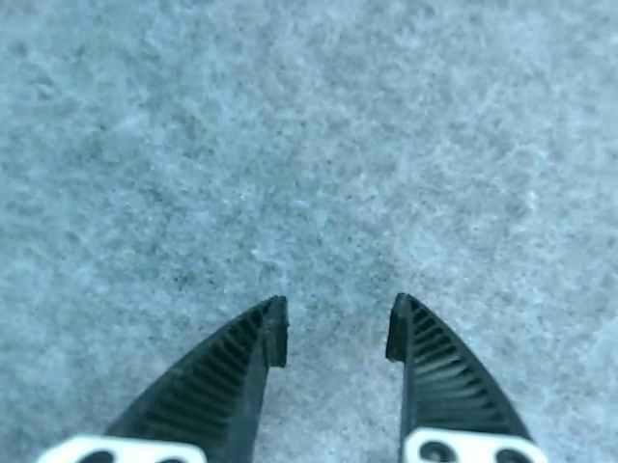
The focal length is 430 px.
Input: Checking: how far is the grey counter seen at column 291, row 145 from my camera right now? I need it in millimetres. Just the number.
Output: 124
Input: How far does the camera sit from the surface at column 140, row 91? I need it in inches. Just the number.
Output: 4.8
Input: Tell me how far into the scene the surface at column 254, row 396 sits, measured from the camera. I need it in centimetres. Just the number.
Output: 9.8
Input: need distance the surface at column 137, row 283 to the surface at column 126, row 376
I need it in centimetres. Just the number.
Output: 2.7
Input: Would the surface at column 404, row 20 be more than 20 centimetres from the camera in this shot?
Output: No
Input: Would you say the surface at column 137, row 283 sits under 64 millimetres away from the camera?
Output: No
